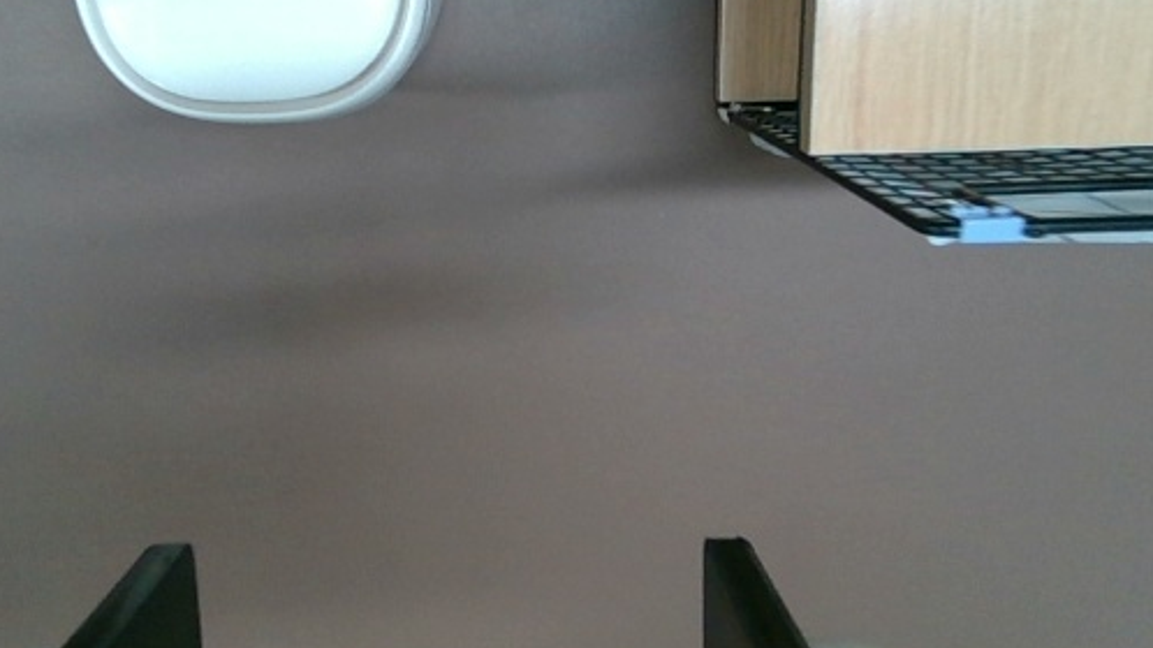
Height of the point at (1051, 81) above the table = 0.16m
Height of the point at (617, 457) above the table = 0.00m
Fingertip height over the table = 0.34m
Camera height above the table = 0.47m
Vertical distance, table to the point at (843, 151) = 0.16m
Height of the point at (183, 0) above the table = 0.14m
